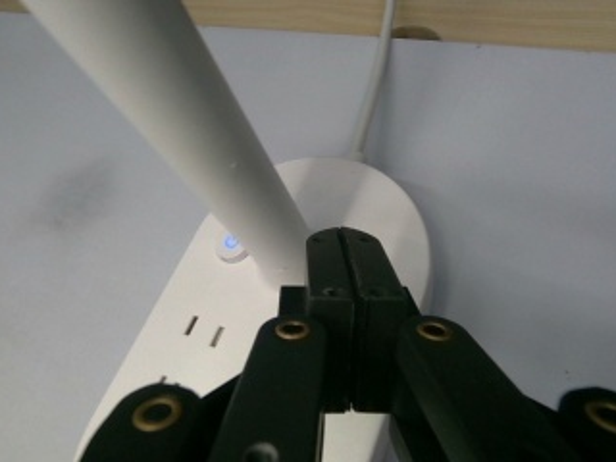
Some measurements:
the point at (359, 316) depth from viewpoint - 77 mm
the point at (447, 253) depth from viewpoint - 177 mm
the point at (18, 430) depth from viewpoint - 190 mm
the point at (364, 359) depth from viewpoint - 77 mm
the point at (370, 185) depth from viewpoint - 170 mm
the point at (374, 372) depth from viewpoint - 78 mm
